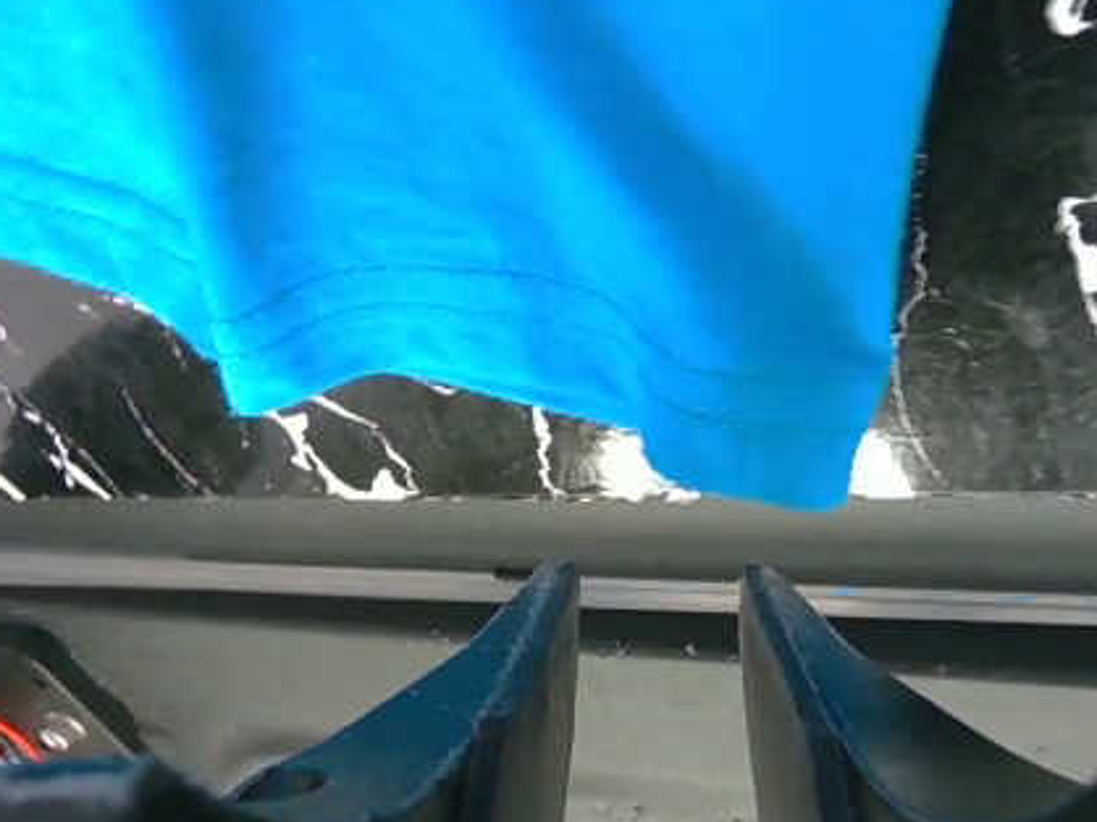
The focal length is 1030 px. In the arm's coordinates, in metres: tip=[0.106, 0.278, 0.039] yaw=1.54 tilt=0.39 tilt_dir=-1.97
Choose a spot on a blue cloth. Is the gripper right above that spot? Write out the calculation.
Blue cloth: at (520, 108)
Going straight down, the gripper lands at: (725, 460)
Gap right in the picture ≈ -0.024 m
Gap up in the picture ≈ 0.061 m
Picture right, in the arm's axes = (cos(yaw), sin(yaw)) = (cos(1.54), sin(1.54)) = (0.031, 1.000)
Picture up, in the arm's axes = (-sin(yaw), cos(yaw)) = (-1.000, 0.031)
Move = gap right * picture right + gap up * picture up = -0.024 * (0.031, 1.000) + 0.061 * (-1.000, 0.031) = (-0.062, -0.022) m
Target = tip + move = (0.106, 0.278) + (-0.062, -0.022) = (0.044, 0.256) m
Distance to move = sqrt((-0.062)^2 + (-0.022)^2) = 0.066 m
Lined up (within 0.02 m)? 0.066 >= 0.02, so no
